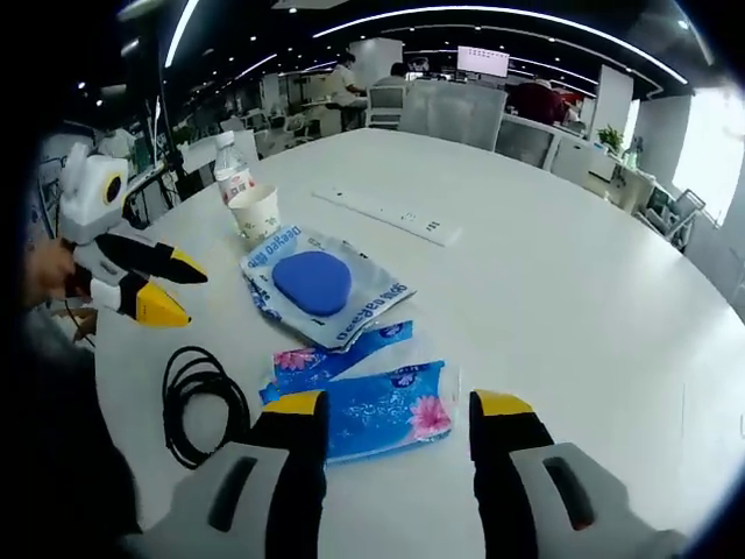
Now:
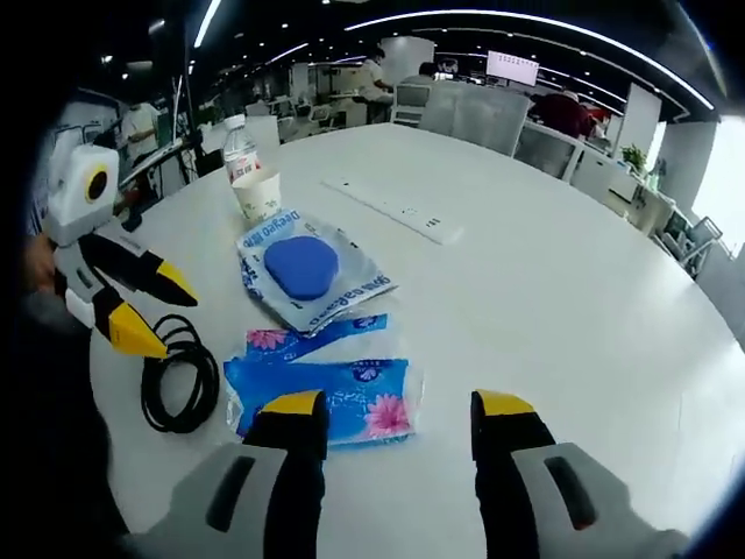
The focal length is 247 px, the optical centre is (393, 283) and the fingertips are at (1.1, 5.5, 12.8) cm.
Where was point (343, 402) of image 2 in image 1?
[386, 408]
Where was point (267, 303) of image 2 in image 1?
[286, 323]
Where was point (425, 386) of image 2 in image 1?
[461, 381]
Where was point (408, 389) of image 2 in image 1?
[443, 388]
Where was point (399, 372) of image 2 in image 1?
[435, 373]
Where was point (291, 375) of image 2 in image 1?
[334, 393]
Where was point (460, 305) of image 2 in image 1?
[474, 304]
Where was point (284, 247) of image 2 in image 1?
[292, 264]
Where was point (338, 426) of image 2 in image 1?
[385, 432]
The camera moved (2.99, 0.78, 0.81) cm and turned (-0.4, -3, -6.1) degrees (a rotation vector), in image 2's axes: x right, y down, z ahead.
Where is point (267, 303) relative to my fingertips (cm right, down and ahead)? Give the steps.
Same point in image 1: (286, 323)
Lens distortion: too large to triangulate
Estimated depth ≈ 23.6 cm
Right of the camera ≈ -13.3 cm
Down from the camera ≈ 2.1 cm
Offset = (right, down, depth) − fingertips = (-13.3, 2.1, 23.6) − (1.1, 5.5, 12.8) = (-14.4, -3.4, 10.8) cm
Between the fingers? no
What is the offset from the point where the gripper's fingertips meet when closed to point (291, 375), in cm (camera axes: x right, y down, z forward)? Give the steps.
Same point in image 1: (334, 393)
Lens distortion: too large to triangulate
Estimated depth ≈ 15.7 cm
Right of the camera ≈ -7.3 cm
Down from the camera ≈ 6.6 cm
Offset = (right, down, depth) − fingertips = (-7.3, 6.6, 15.7) − (1.1, 5.5, 12.8) = (-8.4, 1.1, 2.9) cm
Between the fingers? no
